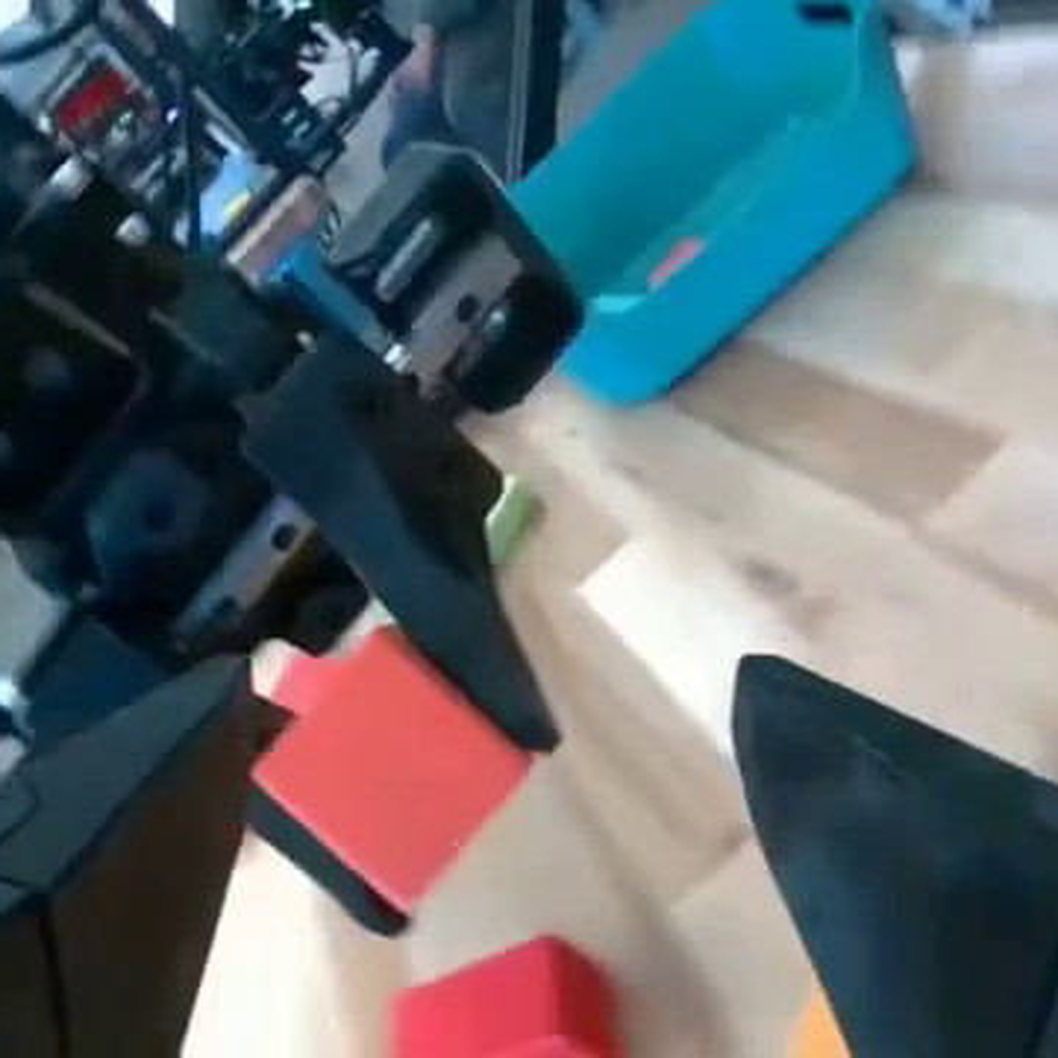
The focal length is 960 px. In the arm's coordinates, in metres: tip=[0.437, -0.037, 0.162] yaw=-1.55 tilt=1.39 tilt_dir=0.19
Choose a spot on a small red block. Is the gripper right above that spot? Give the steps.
Small red block: at (389, 768)
Going straight down, the gripper lands: below the picture
Error right in the picture ≈ -0.031 m
Error up in the picture ≈ 0.017 m
Picture right, in the arm's axes = (cos(yaw), sin(yaw)) = (cos(-1.55), sin(-1.55)) = (0.021, -1.000)
Picture up, in the arm's axes = (-sin(yaw), cos(yaw)) = (1.000, 0.021)
Move = error right * picture right + error up * picture up = -0.031 * (0.021, -1.000) + 0.017 * (1.000, 0.021) = (0.016, 0.031) m
Target = tip + move = (0.437, -0.037) + (0.016, 0.031) = (0.453, -0.006) m
Length of the move = sqrt(0.016^2 + 0.031^2) = 0.035 m
Lined up (within 0.02 m)? 0.035 >= 0.02, so no
